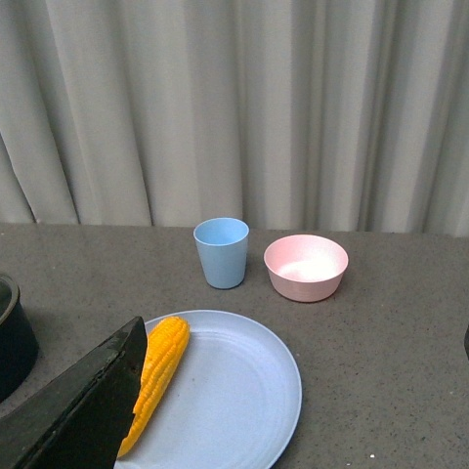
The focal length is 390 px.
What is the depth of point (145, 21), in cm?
56.6
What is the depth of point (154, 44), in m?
0.577
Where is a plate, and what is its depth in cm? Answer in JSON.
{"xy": [228, 412], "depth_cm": 38.9}
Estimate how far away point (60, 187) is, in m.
0.712
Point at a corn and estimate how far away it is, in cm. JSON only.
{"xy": [169, 337], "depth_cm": 42.7}
